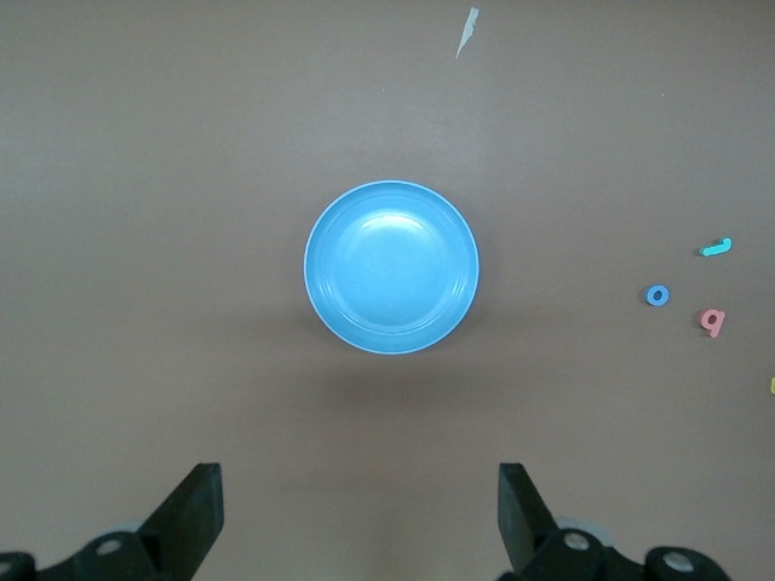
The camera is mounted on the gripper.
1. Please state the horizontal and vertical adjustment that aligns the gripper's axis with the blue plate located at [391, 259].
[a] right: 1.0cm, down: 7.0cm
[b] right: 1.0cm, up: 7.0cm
b
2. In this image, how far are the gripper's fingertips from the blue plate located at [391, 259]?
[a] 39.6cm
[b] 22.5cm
a
